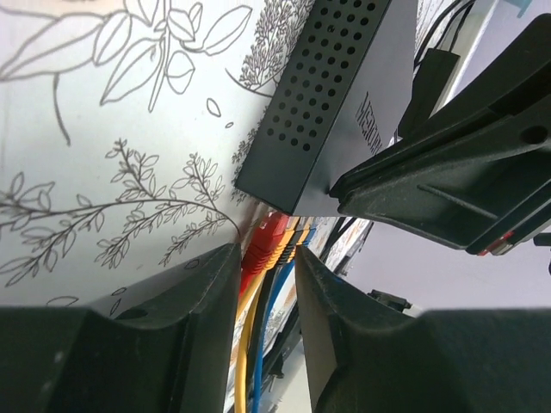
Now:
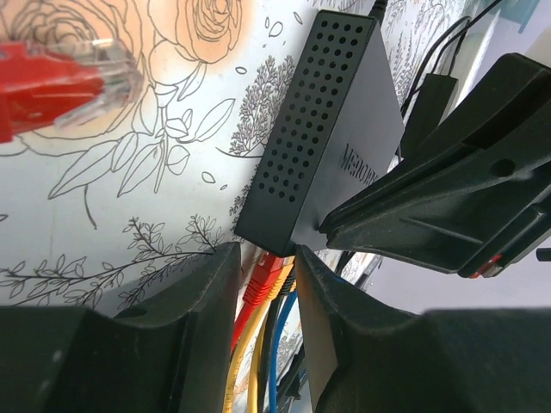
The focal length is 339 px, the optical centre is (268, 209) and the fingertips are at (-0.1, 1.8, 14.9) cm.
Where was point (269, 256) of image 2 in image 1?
[271, 219]
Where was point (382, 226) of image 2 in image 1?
[399, 193]
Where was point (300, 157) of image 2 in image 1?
[318, 98]
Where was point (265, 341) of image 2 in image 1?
[257, 316]
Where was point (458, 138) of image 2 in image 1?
[485, 103]
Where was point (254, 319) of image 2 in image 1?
[249, 289]
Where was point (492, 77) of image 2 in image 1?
[525, 39]
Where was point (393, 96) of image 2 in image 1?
[411, 51]
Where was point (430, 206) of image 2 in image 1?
[450, 174]
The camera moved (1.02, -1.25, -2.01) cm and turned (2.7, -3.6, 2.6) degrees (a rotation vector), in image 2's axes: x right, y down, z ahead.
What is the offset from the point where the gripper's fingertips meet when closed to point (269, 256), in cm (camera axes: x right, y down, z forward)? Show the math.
Match in image 1: (271, 219)
Lens distortion: small
Without the rotation = (271, 219) rotated by (-2.7, 3.6, -2.6) degrees = (293, 234)
Shift in x = 293 - 269 = 24 px
Pixels from centre = 293 - 268 = 25 px
Depth = (focal length × move right - pixels from centre × move ahead) / shift = (339 × 1.02 - 25 × (-2.01)) / 24 = (345.78 - (-50.25)) / 24 = 396.03 / 24 = 16.5 cm
Right of the camera = (x - centre x) × depth / focal length = (269 - 268) × 16.5 / 339 = 0.0 cm
Down from the camera = (y - centre y) × depth / focal length = (256 - 209) × 16.5 / 339 = 2.3 cm
Offset = (right, down, depth) - fingertips = (0.0, 2.3, 16.5) - (-0.1, 1.8, 14.9) = (0.1, 0.5, 1.6) cm
Between the fingers? maybe
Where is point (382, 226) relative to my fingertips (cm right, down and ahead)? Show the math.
Match in image 1: (399, 193)
Lens distortion: small
Without the rotation = (399, 193) rotated by (-2.7, 3.6, -2.6) degrees = (423, 202)
Shift in x = 423 - 382 = 41 px
Pixels from centre = 423 - 268 = 155 px
Depth = (focal length × move right - pixels from centre × move ahead) / shift = (339 × 1.02 - 155 × (-2.01)) / 41 = (345.78 - (-311.55)) / 41 = 657.33 / 41 = 16.0 cm
Right of the camera = (x - centre x) × depth / focal length = (382 - 268) × 16.0 / 339 = 5.4 cm
Down from the camera = (y - centre y) × depth / focal length = (226 - 209) × 16.0 / 339 = 0.8 cm
Offset = (right, down, depth) - fingertips = (5.4, 0.8, 16.0) - (-0.1, 1.8, 14.9) = (5.5, -1.0, 1.1) cm
Between the fingers? no
